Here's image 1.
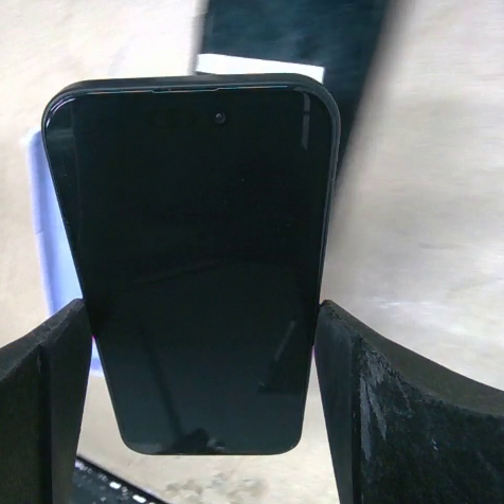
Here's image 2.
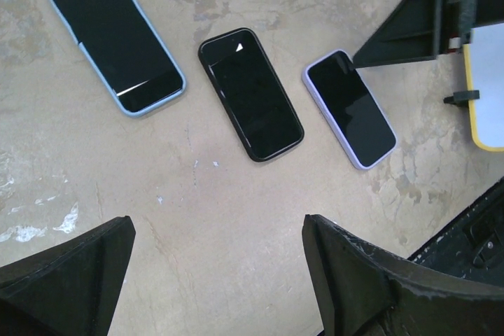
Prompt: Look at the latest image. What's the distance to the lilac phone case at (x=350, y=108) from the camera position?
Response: The lilac phone case at (x=350, y=108) lies at roughly 0.382 m from the camera.

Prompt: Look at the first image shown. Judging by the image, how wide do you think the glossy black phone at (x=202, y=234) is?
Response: For the glossy black phone at (x=202, y=234), the width is 0.070 m.

